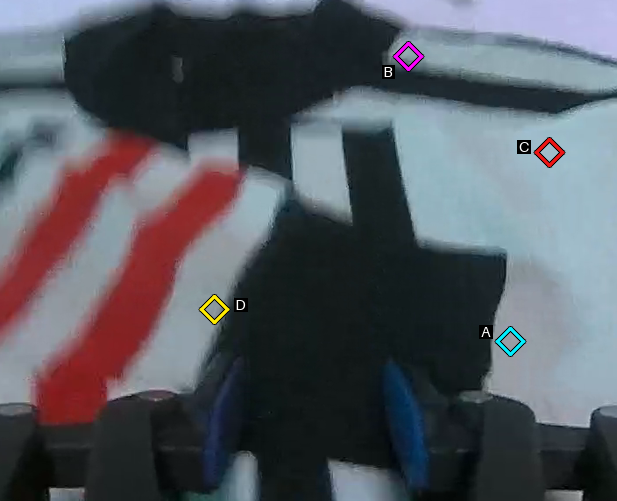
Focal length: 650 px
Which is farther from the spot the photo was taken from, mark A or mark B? Mark B.
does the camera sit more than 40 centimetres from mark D No.
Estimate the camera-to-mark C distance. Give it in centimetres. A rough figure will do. Roughly 21 centimetres.
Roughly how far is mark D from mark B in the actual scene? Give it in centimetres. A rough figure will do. Roughly 15 centimetres.
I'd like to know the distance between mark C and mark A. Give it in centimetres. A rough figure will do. Roughly 8 centimetres.
